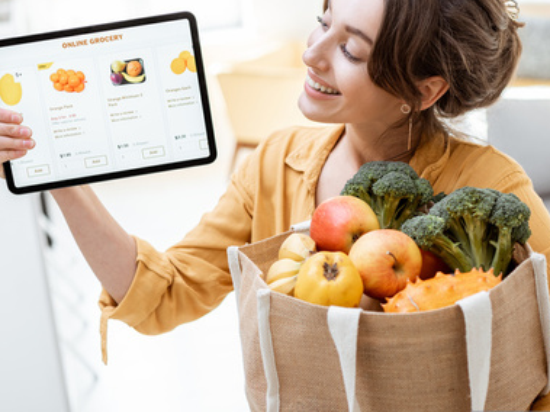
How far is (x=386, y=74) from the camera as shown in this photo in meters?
1.07

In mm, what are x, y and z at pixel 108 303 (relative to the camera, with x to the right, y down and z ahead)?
(-230, 135, 1222)

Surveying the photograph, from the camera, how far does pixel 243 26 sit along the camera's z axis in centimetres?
610

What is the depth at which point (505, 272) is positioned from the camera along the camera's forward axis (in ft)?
2.94

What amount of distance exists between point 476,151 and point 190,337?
214cm

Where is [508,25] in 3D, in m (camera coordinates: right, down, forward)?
(0.29, -0.22, 1.13)

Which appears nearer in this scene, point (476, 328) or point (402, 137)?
point (476, 328)

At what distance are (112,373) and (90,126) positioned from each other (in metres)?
1.99

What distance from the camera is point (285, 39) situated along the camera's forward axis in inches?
231

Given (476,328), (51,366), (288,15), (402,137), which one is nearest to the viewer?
(476,328)

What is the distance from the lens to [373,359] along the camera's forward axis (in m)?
0.82

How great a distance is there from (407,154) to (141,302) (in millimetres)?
406

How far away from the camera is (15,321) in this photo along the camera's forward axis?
246cm

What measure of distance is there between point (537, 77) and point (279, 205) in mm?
3951

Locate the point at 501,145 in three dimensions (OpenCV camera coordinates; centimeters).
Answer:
(71, -19, 286)

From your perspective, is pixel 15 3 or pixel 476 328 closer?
pixel 476 328

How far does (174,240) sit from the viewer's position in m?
4.09

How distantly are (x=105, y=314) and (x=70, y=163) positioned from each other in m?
0.25

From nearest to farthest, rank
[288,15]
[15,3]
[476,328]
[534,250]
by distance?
[476,328] → [534,250] → [15,3] → [288,15]

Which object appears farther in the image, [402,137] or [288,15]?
[288,15]

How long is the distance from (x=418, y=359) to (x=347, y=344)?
0.25ft

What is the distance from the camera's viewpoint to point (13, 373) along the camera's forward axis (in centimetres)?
249

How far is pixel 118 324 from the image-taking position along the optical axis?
336 centimetres
